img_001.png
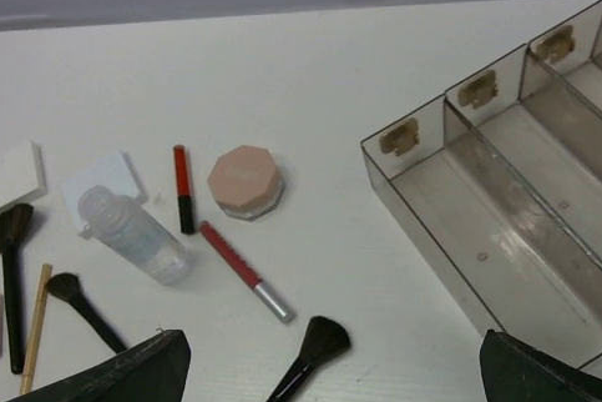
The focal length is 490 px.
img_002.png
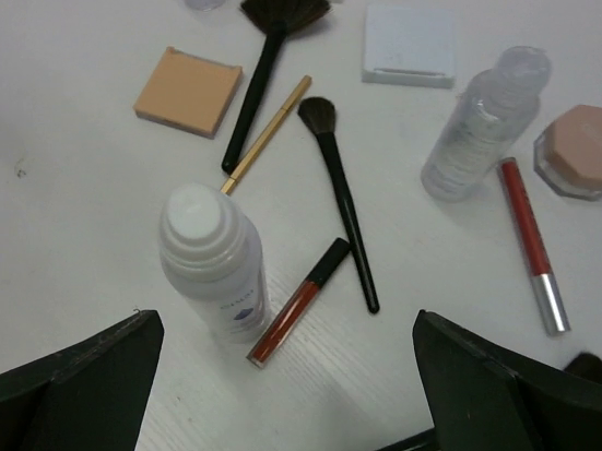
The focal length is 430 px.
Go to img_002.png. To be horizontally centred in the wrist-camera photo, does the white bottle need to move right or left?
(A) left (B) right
(A) left
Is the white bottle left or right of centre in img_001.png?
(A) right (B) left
(B) left
